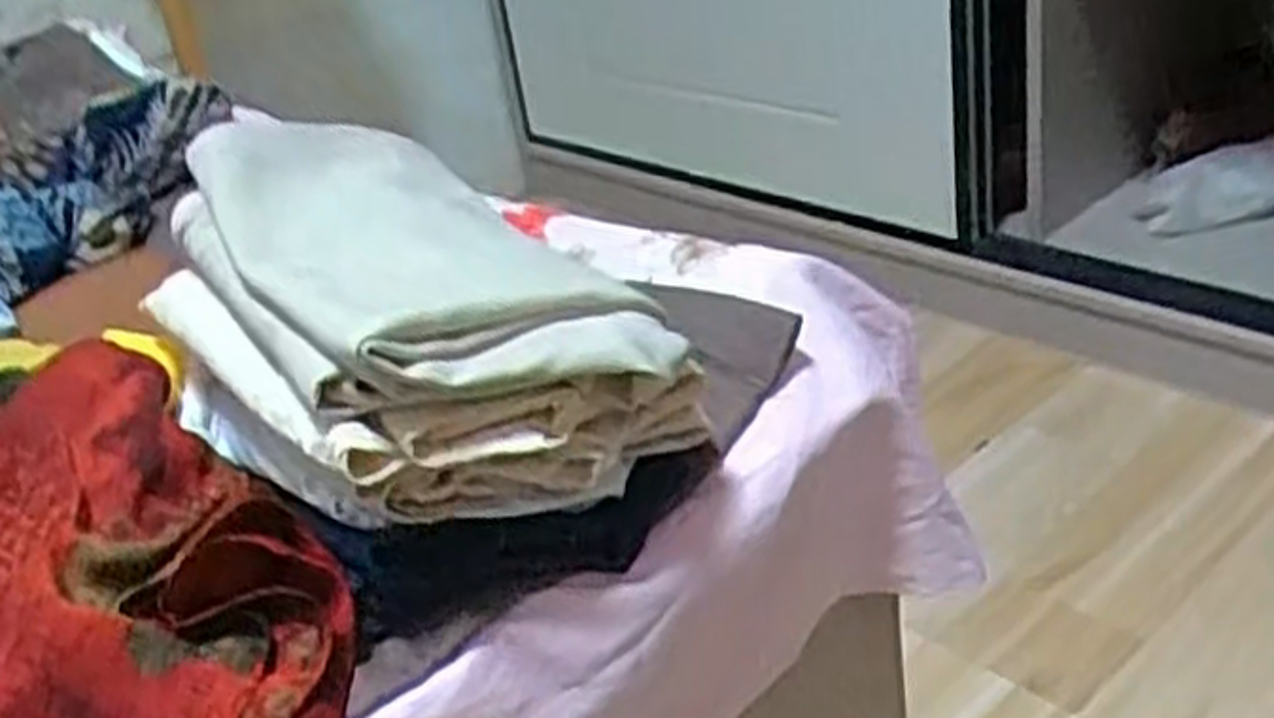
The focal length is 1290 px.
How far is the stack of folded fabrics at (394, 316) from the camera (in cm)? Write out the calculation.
Edges: (201, 131), (678, 451)
Physical size ≈ 28.8 cm
Size in pixels = √((678 - 201)² + (451 - 131)²) = 574 px
Distance = focal length × physical size / size in pixels = 1290 × 28.8 / 574 = 64.7 cm
